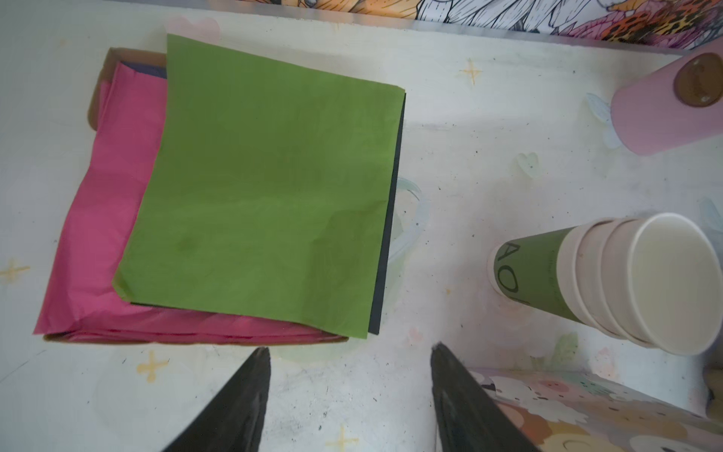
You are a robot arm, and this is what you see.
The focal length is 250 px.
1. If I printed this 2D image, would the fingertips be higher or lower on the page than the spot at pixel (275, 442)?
Higher.
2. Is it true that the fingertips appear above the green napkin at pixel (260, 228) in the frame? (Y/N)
N.
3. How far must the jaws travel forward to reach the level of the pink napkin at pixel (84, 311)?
7.5 centimetres.
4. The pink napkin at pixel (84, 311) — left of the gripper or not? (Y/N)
Y.
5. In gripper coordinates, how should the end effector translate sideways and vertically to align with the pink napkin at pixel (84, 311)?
Left by 19.0 centimetres; down by 5.0 centimetres.
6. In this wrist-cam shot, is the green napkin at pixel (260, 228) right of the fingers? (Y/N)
N.
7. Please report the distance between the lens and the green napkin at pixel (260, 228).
20.9 centimetres.
